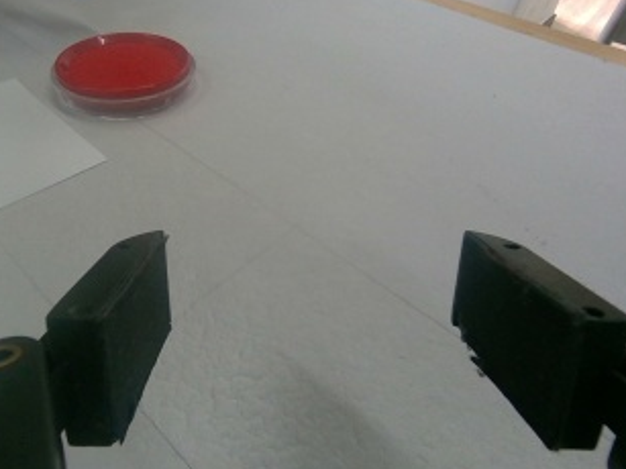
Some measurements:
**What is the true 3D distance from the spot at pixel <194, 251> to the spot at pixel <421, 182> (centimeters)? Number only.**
11.5

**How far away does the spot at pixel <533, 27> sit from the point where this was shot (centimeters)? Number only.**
42.6

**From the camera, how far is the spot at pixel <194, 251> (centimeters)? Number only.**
17.3

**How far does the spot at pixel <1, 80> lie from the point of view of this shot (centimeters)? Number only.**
24.3

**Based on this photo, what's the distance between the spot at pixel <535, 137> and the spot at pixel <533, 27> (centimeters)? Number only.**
22.7

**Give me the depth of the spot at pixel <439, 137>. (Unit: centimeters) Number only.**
25.0

